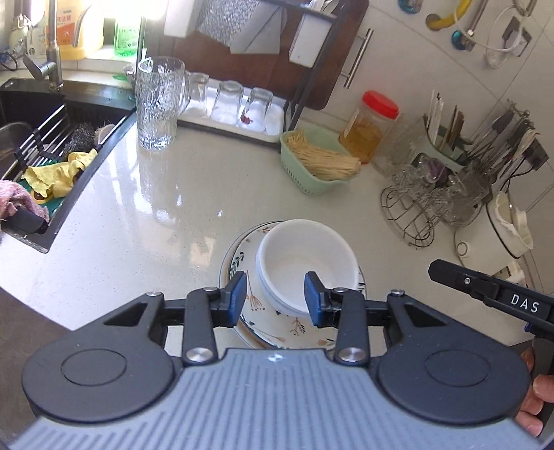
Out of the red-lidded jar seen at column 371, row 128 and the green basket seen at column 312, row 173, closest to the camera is the green basket.
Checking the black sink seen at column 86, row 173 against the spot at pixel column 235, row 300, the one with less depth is the spot at pixel column 235, row 300.
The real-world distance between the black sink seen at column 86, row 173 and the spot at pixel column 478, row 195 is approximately 845 millimeters.
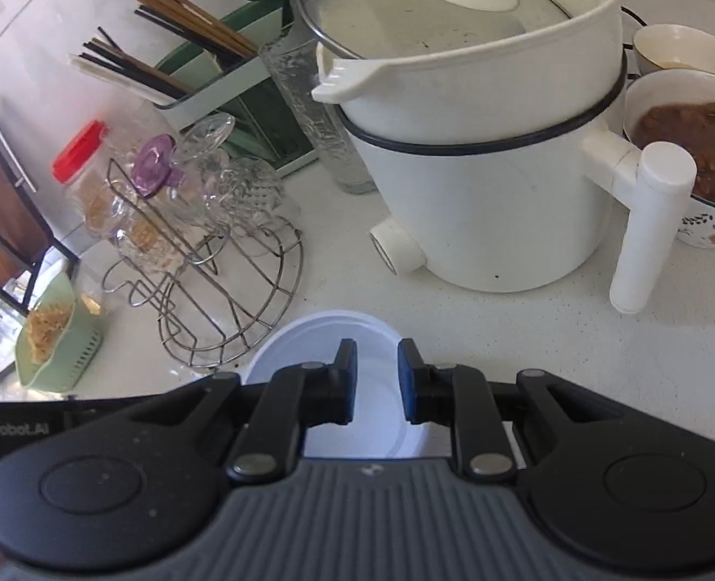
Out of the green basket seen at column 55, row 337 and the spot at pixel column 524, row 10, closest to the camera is the spot at pixel column 524, row 10.
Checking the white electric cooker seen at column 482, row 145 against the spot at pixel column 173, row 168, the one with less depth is the white electric cooker seen at column 482, row 145.
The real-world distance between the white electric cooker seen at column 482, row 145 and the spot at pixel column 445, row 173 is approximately 25 millimeters.
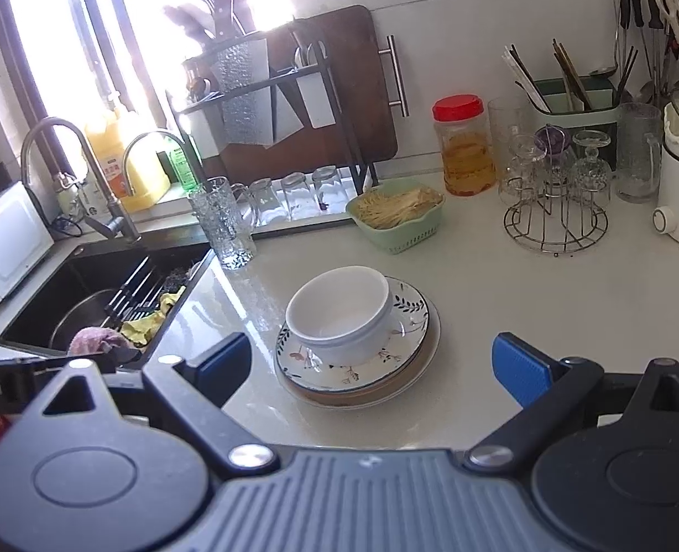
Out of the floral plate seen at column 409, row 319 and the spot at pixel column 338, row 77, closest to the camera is the floral plate seen at column 409, row 319.
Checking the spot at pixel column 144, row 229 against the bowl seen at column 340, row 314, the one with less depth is the bowl seen at column 340, row 314.
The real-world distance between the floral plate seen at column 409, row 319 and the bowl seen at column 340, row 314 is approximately 84 millimeters.
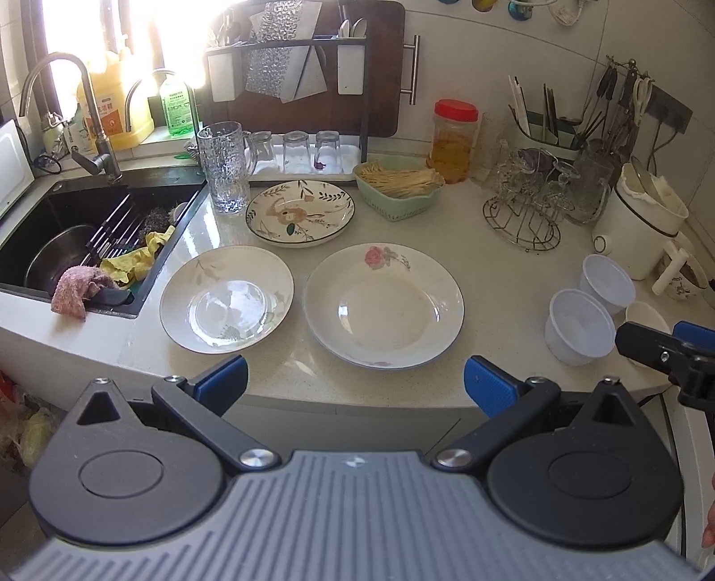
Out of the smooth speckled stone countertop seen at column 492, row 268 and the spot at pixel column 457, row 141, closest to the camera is the smooth speckled stone countertop seen at column 492, row 268.
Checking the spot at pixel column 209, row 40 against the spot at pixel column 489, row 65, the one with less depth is the spot at pixel column 209, row 40.
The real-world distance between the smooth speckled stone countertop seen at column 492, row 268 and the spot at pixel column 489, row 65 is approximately 450 millimeters.
